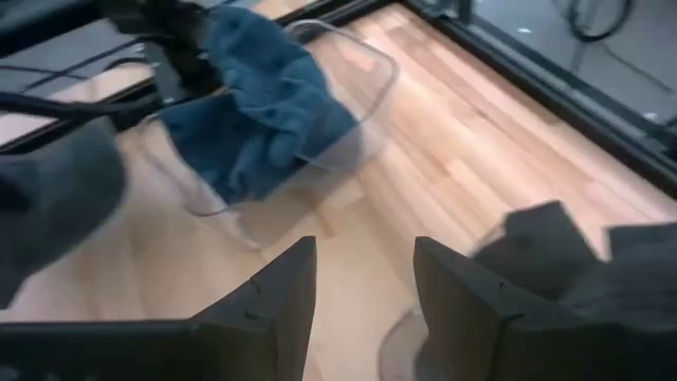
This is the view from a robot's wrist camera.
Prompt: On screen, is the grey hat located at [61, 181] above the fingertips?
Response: Yes.

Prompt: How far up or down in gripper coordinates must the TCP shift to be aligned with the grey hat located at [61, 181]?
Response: Go 4.5 centimeters down.

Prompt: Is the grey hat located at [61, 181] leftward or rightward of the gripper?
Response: Looks like left.

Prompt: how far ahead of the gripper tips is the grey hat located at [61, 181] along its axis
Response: 19.9 centimeters.

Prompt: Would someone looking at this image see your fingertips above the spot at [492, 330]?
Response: Yes.

